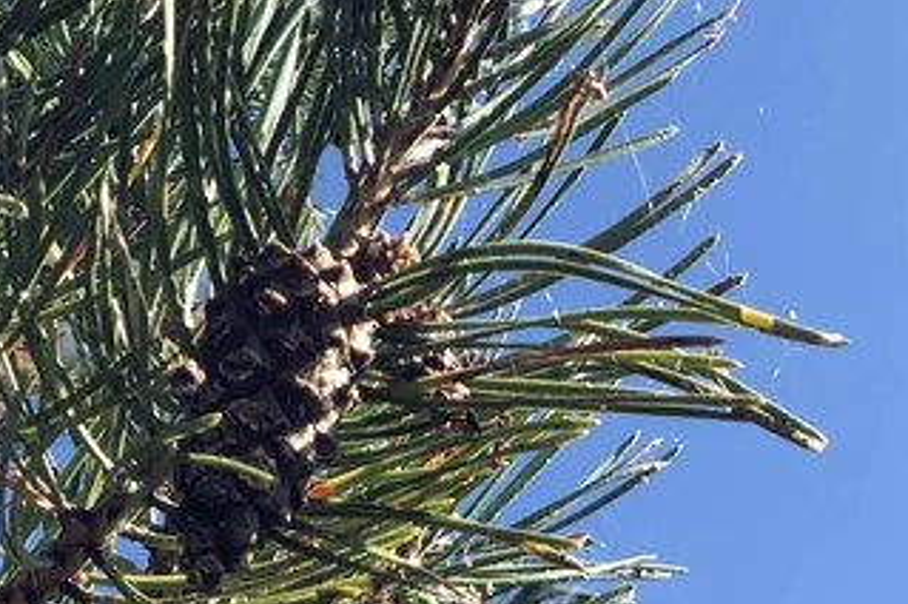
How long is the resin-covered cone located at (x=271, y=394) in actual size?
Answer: 47 millimeters
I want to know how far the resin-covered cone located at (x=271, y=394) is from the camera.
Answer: 378 millimeters
